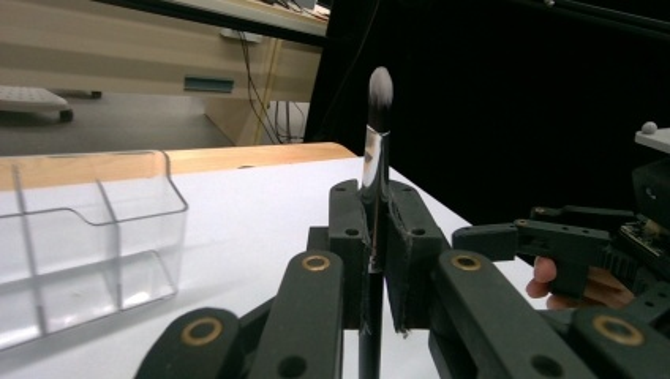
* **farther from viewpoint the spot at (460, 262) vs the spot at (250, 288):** The spot at (250, 288)
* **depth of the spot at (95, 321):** 23.7 cm
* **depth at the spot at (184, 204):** 23.5 cm
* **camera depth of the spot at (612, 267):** 19.3 cm
